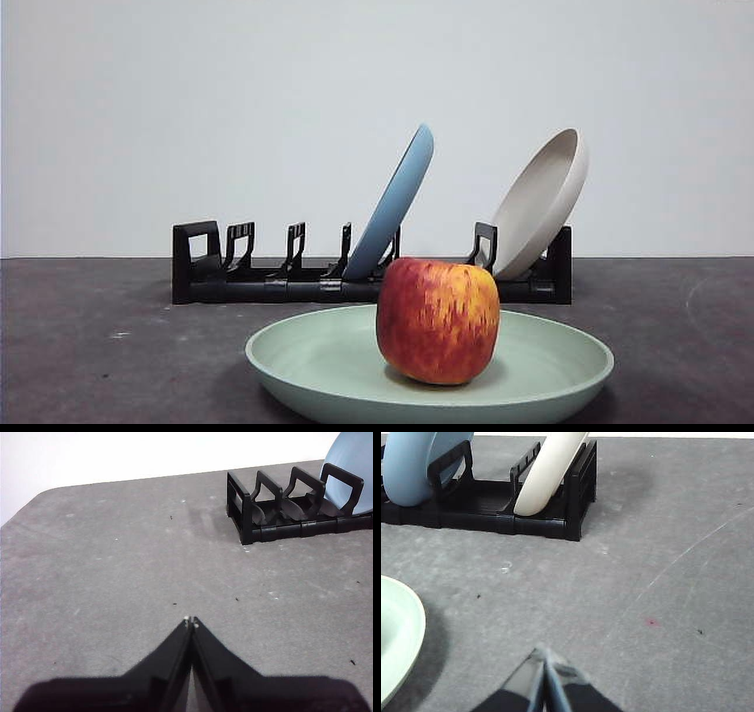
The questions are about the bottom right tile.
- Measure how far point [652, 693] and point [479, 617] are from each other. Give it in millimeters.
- 157 millimeters
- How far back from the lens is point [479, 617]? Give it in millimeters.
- 316 millimeters
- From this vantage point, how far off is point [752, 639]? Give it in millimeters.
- 285 millimeters
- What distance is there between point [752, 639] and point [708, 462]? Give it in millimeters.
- 385 millimeters
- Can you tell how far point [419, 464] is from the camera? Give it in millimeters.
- 394 millimeters
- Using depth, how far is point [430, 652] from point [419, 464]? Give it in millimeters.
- 219 millimeters
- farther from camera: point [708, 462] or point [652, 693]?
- point [708, 462]
